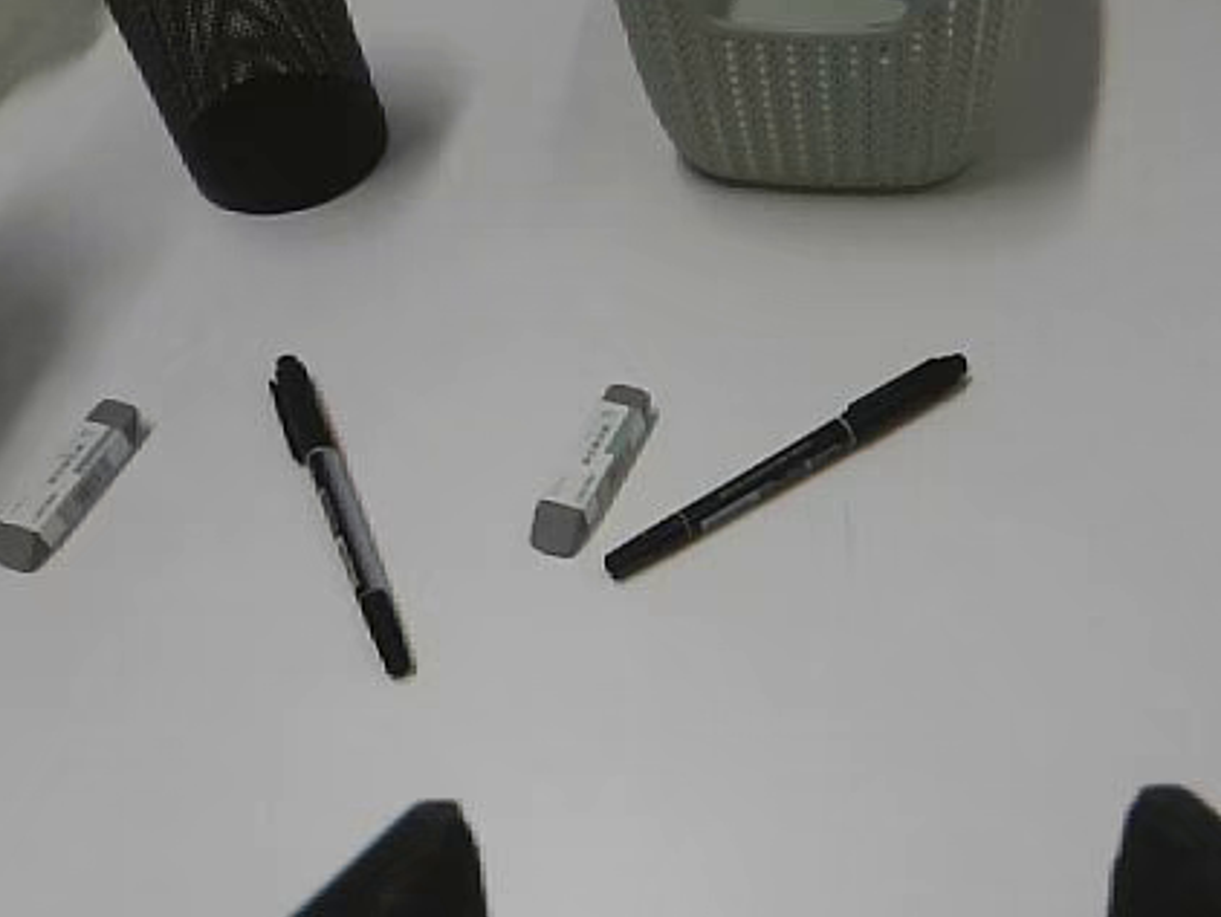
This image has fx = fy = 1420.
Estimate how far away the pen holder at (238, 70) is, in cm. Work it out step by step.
True size ≈ 7.5 cm
Opposite edges: (156, 104), (355, 35)
Size in pixels = √((355 - 156)² + (104 - 35)²) = 211 px
Distance from the camera = focal length · true size / size in pixels = 1420 · 7.5 / 211 = 50.5 cm
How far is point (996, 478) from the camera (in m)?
0.444
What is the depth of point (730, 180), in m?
0.534
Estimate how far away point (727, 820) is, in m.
0.382
